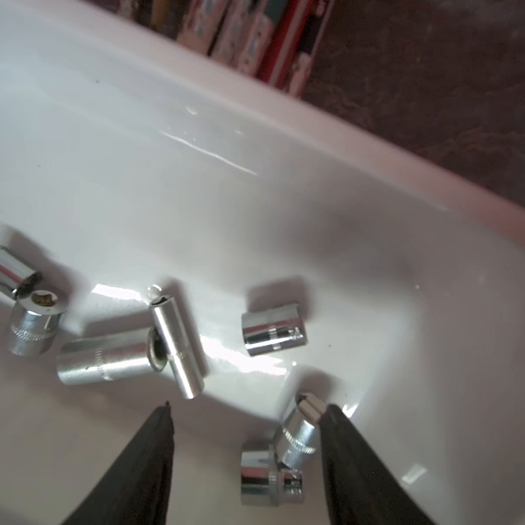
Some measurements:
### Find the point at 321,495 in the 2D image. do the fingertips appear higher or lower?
higher

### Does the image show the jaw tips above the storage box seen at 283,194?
no

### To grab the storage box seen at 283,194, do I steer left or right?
right

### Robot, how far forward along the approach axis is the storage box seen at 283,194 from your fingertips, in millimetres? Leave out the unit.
56

